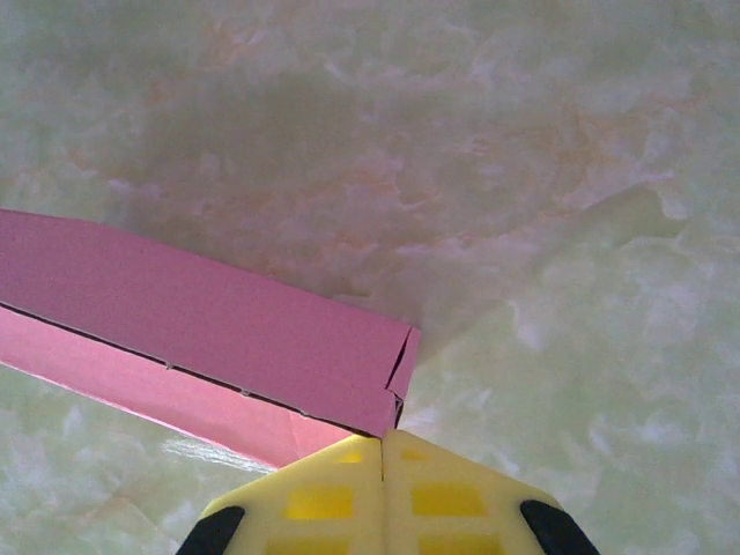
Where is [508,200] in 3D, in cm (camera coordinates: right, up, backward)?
(7.0, 4.0, -23.3)

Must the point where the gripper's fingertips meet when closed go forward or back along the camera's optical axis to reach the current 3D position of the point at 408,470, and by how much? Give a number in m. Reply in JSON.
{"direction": "back", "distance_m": 0.019}

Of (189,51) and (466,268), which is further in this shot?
(189,51)

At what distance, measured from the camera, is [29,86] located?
27.8 centimetres

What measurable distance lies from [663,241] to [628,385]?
0.242ft

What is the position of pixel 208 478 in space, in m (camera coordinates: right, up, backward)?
(-0.094, -0.115, -0.256)

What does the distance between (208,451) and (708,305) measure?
27.4 centimetres

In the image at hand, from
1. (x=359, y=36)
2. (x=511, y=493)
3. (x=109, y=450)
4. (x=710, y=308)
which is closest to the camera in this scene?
(x=511, y=493)

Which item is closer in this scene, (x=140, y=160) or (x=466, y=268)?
(x=466, y=268)

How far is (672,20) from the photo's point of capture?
0.727ft

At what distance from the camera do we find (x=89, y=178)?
0.27 metres

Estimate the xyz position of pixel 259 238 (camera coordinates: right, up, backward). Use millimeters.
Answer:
(-64, 22, -253)

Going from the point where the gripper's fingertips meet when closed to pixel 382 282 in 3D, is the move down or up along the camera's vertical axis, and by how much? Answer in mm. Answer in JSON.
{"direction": "up", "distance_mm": 34}

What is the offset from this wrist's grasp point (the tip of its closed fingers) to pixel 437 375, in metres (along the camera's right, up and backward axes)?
(0.032, -0.015, -0.144)

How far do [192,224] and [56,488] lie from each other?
0.18 m

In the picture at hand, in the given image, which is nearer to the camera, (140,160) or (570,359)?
(570,359)

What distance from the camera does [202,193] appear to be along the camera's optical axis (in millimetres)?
259

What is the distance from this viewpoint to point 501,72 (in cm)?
23.4

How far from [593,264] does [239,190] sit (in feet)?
0.64

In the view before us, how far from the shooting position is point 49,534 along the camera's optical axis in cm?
27.1

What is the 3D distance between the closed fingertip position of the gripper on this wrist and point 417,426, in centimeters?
15.3

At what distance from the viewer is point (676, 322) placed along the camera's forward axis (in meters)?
0.22

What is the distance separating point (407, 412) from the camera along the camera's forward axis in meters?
0.24

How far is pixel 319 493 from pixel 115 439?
0.25 meters

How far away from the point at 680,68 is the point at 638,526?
0.23m

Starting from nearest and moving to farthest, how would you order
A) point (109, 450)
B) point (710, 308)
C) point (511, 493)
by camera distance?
point (511, 493) → point (710, 308) → point (109, 450)

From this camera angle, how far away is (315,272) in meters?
0.25
